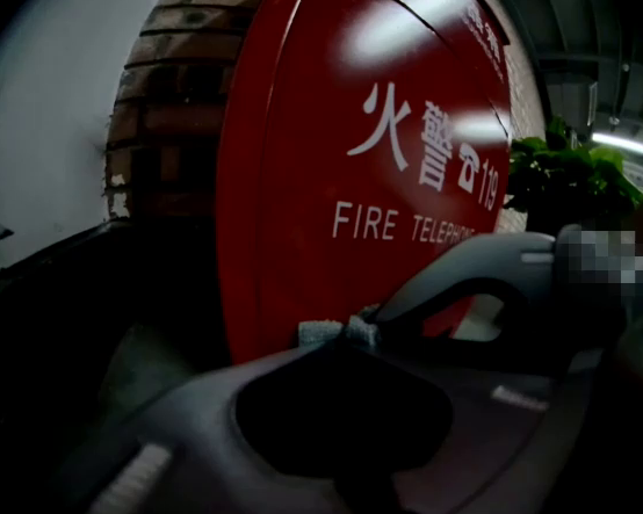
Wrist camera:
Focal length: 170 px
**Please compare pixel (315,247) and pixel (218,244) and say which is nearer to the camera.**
pixel (218,244)

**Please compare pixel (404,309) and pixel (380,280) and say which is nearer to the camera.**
pixel (404,309)

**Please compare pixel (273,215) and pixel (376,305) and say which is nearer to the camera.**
pixel (273,215)

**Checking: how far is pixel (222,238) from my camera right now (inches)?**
~2.5in

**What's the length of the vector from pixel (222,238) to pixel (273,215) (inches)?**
~0.9in

